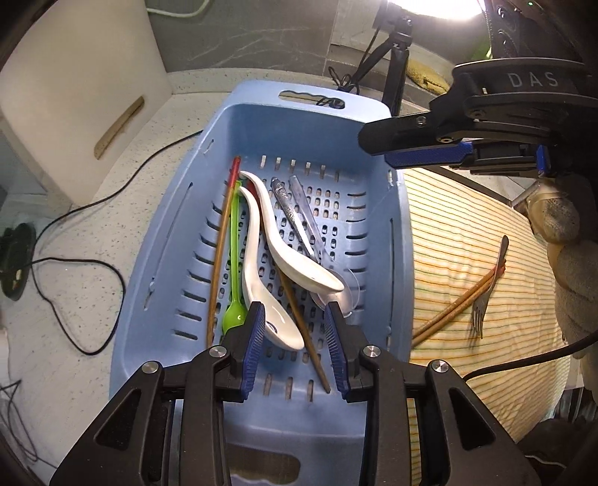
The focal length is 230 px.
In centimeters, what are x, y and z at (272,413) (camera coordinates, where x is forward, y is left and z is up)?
(11.5, 1.4, -10.1)

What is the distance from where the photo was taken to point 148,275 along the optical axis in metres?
0.131

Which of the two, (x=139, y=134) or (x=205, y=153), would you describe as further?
(x=139, y=134)

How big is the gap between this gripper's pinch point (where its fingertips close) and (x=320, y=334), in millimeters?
75

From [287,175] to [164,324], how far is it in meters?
0.201

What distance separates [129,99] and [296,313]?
1.281 ft

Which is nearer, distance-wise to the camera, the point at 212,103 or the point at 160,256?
the point at 160,256

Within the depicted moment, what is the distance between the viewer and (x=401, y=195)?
164mm

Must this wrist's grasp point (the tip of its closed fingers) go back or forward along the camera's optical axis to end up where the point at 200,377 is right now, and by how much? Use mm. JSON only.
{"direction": "back", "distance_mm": 68}

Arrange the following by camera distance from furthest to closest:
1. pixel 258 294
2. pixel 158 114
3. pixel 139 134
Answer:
1. pixel 158 114
2. pixel 139 134
3. pixel 258 294

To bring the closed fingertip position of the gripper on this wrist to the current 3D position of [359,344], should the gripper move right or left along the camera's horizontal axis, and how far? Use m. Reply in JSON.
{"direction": "right", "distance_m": 0.026}

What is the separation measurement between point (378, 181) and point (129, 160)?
13.22 inches

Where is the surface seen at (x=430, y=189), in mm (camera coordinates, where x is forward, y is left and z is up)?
(246, -169, 74)

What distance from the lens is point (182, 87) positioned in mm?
318

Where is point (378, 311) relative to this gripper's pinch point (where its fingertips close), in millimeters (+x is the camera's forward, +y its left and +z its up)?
(31, -63, -13)

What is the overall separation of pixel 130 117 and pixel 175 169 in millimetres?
153

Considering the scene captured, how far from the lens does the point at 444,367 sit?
0.063 m

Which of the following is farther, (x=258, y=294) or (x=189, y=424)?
(x=258, y=294)

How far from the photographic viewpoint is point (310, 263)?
0.193 metres

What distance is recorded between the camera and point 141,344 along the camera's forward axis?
12.1 cm

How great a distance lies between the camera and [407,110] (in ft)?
1.077

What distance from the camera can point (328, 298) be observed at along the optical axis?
0.190 m

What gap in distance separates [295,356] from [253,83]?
298 mm

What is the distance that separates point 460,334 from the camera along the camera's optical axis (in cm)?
17.8

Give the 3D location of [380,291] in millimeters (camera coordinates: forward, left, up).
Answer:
(166, -65, -32)

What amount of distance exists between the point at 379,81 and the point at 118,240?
456mm

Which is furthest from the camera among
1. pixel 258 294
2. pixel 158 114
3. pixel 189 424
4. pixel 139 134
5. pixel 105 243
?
pixel 158 114
